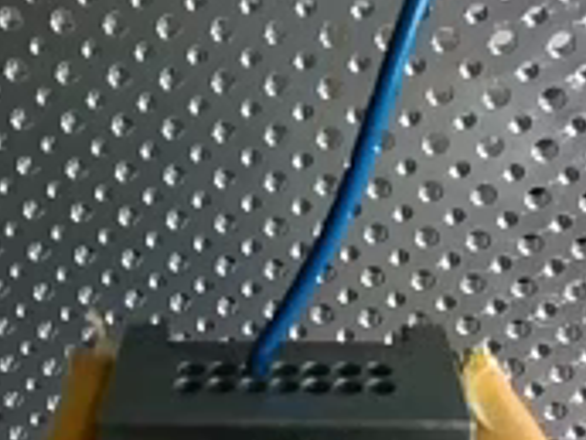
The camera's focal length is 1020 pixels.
What's the z-distance of point (403, 168) from the camera in inches? Digits only. 15.6
What's the z-distance of point (352, 281) from the camera in inches? Digits only. 16.5
What's the z-distance of point (206, 257) from the camera in inches? Digits only. 16.5
What's the z-distance of point (485, 117) from the camera in inches? Digits only. 14.9
What's the z-distance of point (229, 291) from the camera in inches? Digits only. 16.8
What's the z-distance of point (475, 148) from the camera in inches? Digits only. 15.2
Depth reading at point (505, 121) in inches? Digits only. 15.0
how far away is point (505, 121) from point (403, 168)
Use inches. Digits only. 1.7
